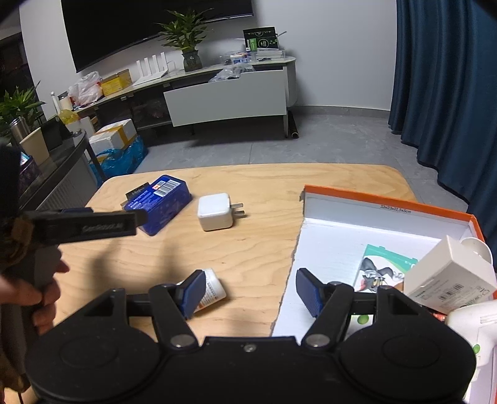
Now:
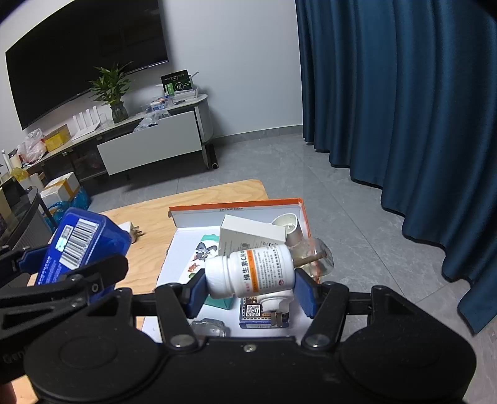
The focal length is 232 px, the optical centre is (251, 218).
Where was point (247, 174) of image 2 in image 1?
[331, 151]
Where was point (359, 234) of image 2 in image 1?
hidden
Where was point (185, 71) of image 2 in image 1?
[273, 28]
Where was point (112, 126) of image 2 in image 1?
[183, 74]
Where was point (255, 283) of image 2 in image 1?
out of view
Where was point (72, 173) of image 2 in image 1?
[130, 120]
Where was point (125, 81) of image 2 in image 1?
[202, 28]
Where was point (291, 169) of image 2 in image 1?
[378, 156]
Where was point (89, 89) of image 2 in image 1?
[158, 33]
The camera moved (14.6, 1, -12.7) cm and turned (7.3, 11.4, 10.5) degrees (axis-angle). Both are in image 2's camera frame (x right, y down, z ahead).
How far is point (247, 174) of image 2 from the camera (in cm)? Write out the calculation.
Same point in image 1: (331, 151)
Lens distortion: too large to triangulate
Depth: about 132.4 cm
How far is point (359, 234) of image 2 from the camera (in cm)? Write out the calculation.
Same point in image 1: hidden, so can't triangulate
Depth: about 86.5 cm
